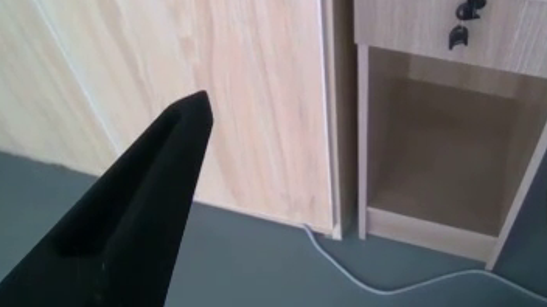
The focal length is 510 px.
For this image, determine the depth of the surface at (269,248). It's about 112.3 cm away.
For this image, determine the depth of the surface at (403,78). 107.8 cm.
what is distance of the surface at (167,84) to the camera Somewhere near 86.2 cm.
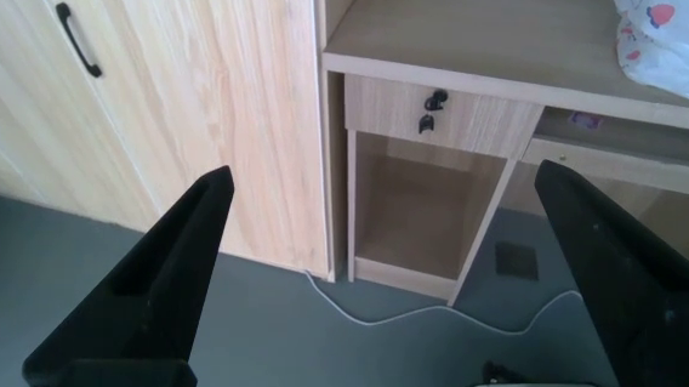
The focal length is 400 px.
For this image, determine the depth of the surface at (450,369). It's about 97.0 cm away.
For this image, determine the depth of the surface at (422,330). 102.9 cm.
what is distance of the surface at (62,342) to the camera Somewhere near 7.2 cm.
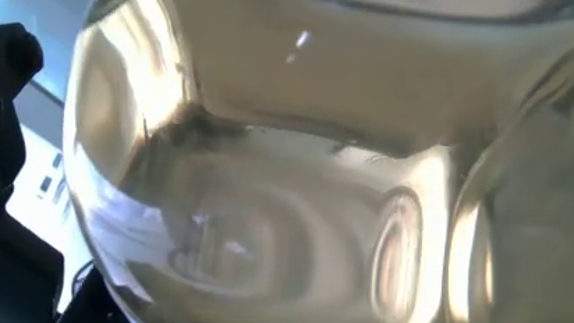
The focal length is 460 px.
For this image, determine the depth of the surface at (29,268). It's about 22.9 cm away.
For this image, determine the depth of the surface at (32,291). 23.4 cm.
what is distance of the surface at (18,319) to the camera Somewhere near 23.6 cm.
